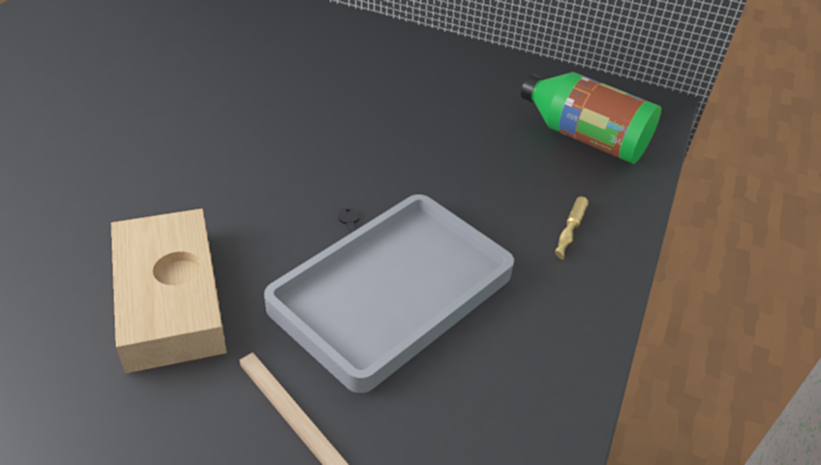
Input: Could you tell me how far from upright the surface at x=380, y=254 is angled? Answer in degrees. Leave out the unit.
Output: 90
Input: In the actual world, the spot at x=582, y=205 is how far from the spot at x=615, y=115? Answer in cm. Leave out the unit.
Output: 11.4
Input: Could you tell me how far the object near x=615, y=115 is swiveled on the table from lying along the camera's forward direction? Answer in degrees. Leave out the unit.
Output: 58
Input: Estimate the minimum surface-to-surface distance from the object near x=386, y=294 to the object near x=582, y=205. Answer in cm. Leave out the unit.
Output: 4.9
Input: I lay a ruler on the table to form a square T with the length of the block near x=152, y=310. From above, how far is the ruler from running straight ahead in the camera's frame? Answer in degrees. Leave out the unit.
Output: 73
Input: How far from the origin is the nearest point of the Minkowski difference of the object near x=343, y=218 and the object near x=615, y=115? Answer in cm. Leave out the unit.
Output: 24.9
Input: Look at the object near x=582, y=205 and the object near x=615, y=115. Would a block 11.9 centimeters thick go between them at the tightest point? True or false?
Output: False.
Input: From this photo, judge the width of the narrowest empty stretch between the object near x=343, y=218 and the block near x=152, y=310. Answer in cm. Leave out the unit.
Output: 12.6
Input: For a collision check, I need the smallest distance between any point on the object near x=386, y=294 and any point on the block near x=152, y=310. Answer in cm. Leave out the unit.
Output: 3.9
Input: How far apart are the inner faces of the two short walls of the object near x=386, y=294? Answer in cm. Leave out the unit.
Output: 18.4
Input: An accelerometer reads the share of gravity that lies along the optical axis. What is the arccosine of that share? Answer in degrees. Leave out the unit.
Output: 46
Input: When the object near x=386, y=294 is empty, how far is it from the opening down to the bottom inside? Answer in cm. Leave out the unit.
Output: 1.3
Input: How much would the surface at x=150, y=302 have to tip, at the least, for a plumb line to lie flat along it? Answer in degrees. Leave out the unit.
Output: 90
